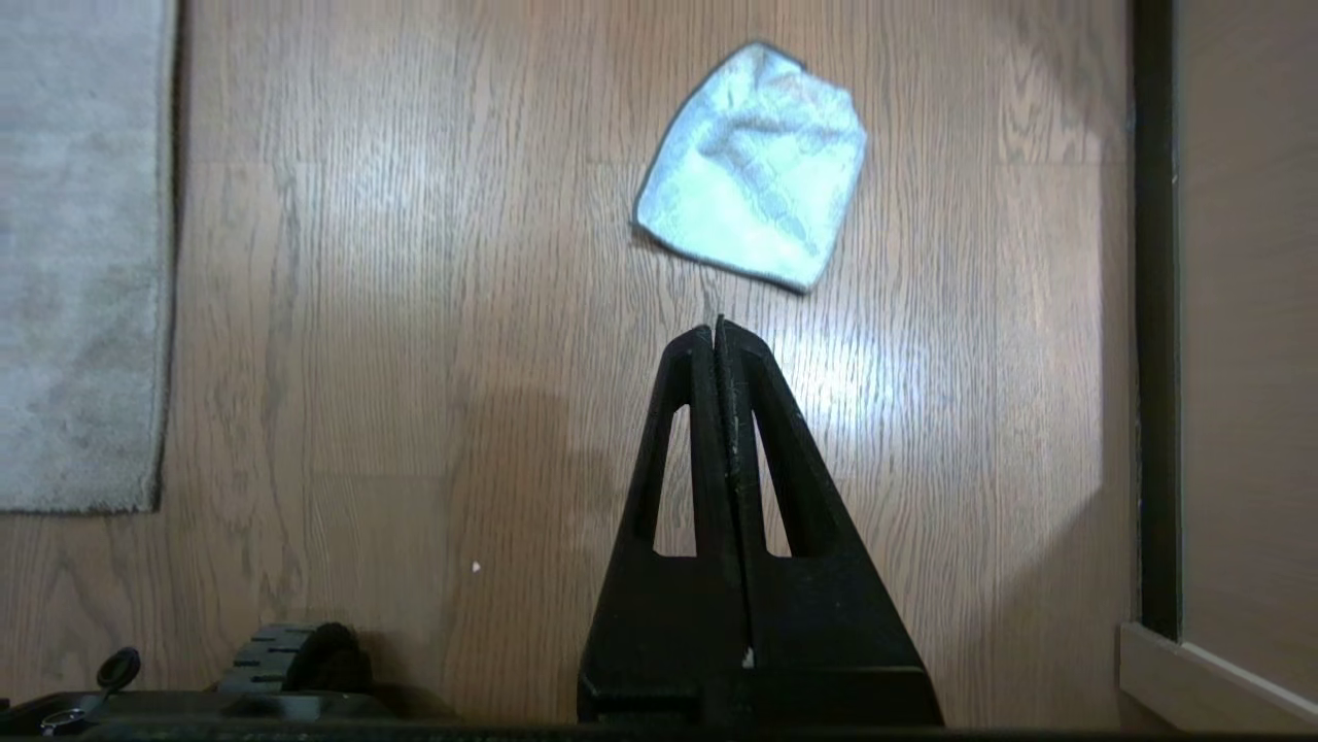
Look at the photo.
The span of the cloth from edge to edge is 17.6 cm.
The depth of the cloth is 59.2 cm.
